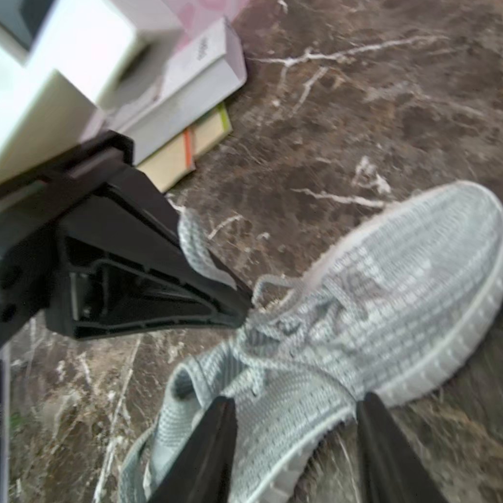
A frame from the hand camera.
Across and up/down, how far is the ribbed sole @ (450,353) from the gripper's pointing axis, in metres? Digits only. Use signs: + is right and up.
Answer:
0.077, -0.035
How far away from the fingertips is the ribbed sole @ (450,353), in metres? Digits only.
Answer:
0.101
